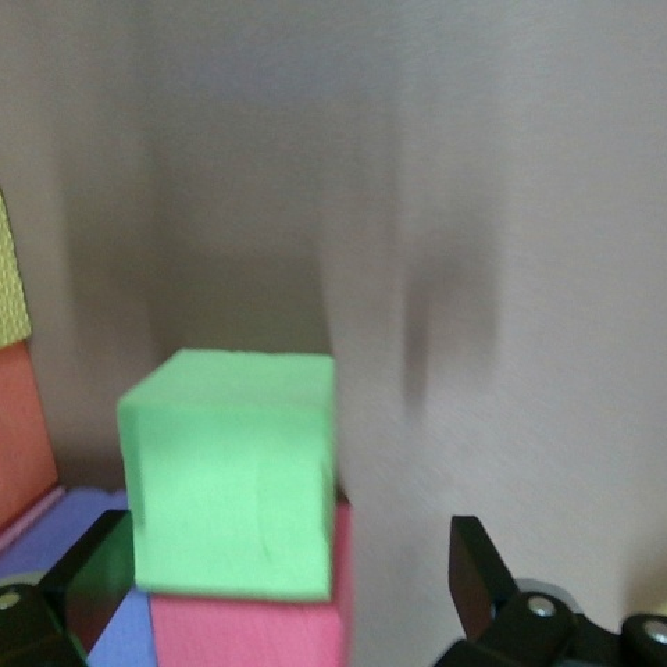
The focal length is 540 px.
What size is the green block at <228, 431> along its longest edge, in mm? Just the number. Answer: 84
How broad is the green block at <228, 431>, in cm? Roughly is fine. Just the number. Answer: 6
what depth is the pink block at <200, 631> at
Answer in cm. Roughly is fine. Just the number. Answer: 16
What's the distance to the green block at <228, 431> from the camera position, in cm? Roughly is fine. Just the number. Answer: 15
